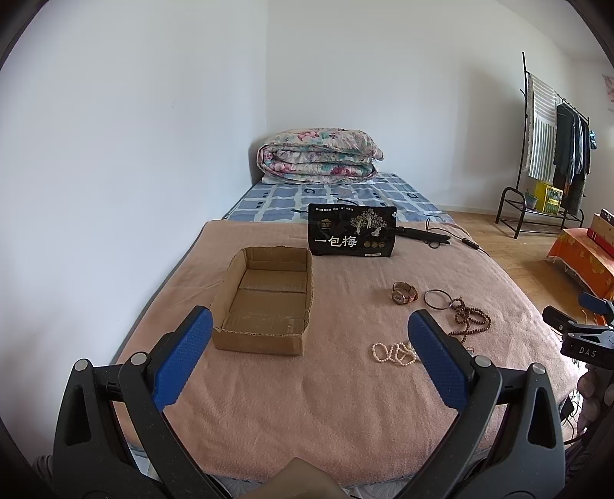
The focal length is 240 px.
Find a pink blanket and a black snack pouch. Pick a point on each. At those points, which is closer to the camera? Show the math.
Pink blanket: pixel (363, 420), depth ≈ 25.7 cm
Black snack pouch: pixel (340, 229), depth ≈ 62.3 cm
Comparison: 25.7 < 62.3
Answer: pink blanket
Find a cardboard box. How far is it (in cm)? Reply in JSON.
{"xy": [261, 305], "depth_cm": 46.7}
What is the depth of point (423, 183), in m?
1.844
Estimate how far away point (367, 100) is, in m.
1.553
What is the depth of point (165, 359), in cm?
6.8
